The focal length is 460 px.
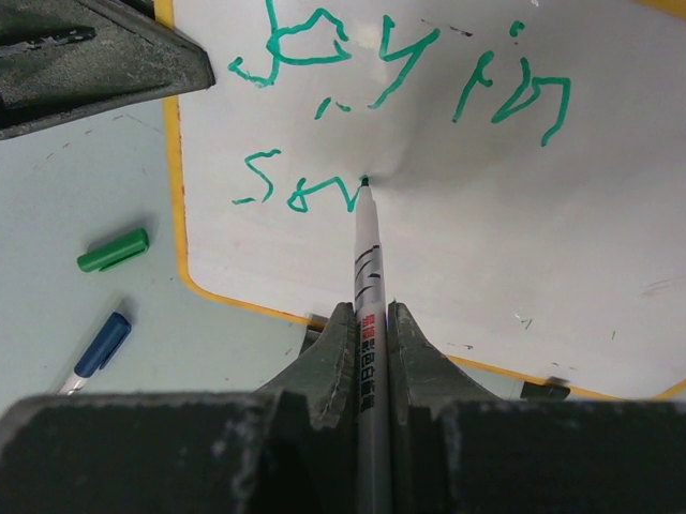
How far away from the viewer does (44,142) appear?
287mm

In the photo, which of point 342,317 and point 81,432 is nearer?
point 81,432

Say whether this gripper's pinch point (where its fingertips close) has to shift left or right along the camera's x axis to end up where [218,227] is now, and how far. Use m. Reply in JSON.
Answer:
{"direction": "left", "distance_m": 0.070}

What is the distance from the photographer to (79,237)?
29.0 centimetres

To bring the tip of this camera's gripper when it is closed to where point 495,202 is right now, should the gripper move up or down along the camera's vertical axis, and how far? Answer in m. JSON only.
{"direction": "up", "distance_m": 0.040}

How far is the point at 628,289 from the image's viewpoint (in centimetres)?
20.4

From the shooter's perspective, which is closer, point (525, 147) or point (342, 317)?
point (342, 317)

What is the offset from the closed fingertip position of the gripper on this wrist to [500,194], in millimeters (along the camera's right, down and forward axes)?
(52, -43, 30)

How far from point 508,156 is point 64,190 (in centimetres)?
25.9

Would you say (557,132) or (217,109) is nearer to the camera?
(557,132)

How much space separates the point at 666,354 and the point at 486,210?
0.466 feet

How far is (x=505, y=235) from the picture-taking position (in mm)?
195

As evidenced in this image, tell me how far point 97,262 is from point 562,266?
0.845 ft

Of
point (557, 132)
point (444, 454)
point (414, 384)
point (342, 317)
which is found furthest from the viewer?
point (557, 132)

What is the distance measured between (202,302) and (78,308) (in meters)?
0.073

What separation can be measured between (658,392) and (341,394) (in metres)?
0.268

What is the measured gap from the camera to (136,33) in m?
0.149

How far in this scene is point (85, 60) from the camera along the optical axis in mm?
153

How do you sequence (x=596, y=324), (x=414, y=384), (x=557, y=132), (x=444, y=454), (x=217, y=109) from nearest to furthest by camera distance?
(x=444, y=454), (x=414, y=384), (x=557, y=132), (x=217, y=109), (x=596, y=324)

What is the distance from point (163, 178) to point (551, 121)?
0.227 meters

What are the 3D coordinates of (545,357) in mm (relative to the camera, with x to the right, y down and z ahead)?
(116, 57, 254)

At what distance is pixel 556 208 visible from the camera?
0.178 m

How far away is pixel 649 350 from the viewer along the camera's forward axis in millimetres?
232

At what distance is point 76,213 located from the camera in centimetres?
28.9

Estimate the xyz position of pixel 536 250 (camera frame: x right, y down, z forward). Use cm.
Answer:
(8.6, -0.3, 19.7)

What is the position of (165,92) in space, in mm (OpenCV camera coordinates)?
(-61, -57, 163)

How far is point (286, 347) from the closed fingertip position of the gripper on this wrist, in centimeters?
15.9
